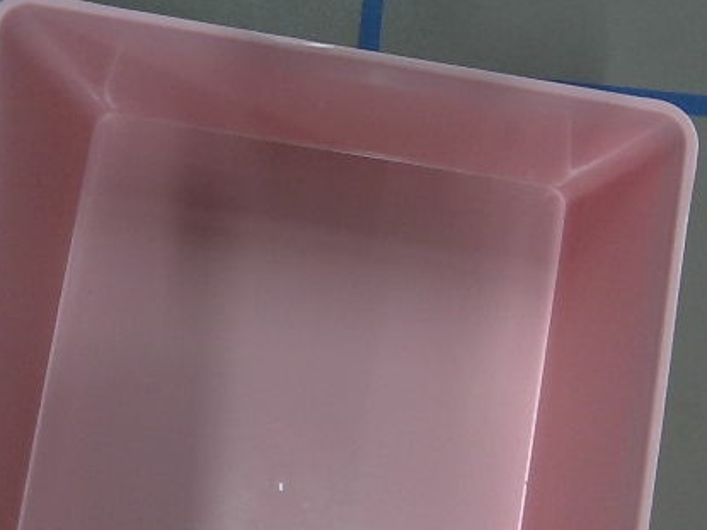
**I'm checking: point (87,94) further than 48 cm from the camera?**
no

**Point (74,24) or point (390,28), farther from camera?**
point (390,28)

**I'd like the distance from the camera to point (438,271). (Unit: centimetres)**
roughly 36.7 cm

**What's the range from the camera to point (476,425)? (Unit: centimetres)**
roughly 36.3 cm

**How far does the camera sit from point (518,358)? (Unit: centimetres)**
roughly 36.7 cm

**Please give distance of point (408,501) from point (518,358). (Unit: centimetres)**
roughly 8.3 cm

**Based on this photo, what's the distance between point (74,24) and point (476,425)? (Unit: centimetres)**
roughly 23.7 cm

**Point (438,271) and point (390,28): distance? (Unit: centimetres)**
roughly 11.8 cm

